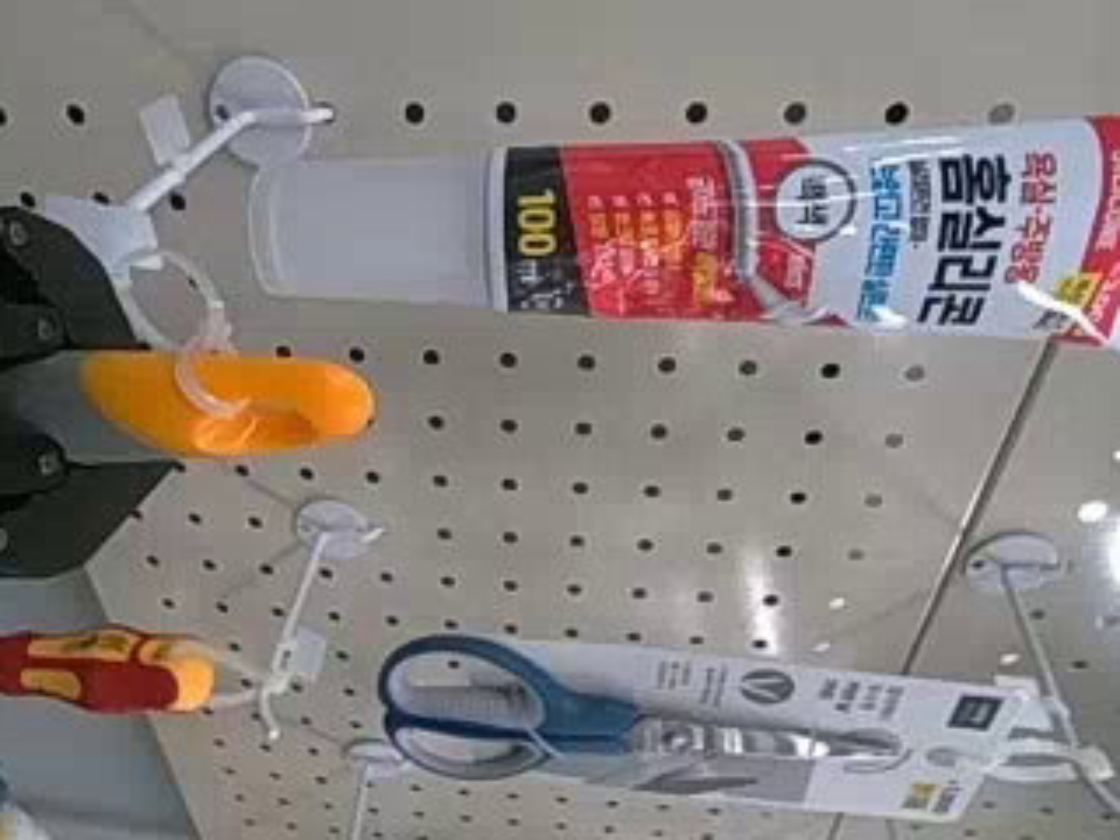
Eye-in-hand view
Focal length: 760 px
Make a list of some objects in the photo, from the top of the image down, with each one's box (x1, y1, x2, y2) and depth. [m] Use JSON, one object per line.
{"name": "white pegboard hook", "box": [126, 56, 336, 210], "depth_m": 0.239}
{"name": "white pegboard hook", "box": [256, 500, 385, 742], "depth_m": 0.335}
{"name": "blue handled scissors", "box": [378, 634, 903, 794], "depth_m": 0.255}
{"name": "white pegboard hook", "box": [346, 738, 410, 840], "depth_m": 0.433}

